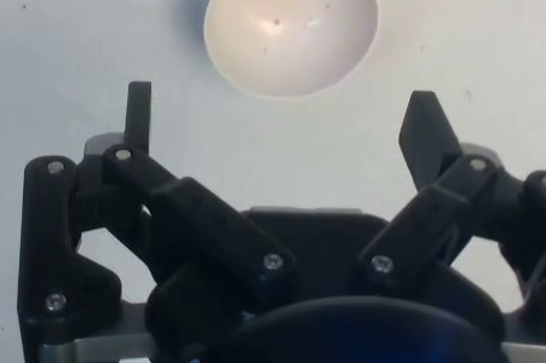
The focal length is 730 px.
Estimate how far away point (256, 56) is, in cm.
54.3
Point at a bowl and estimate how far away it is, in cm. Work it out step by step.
Pixel: (289, 16)
Edges: (205, 19), (378, 19)
Span in pixels = 378 - 205 = 173 px
Real span ≈ 12.1 cm
Distance = focal length × real span / span in pixels = 730 × 12.1 / 173 = 51.1 cm
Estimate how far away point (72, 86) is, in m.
0.603
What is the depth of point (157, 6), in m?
0.549
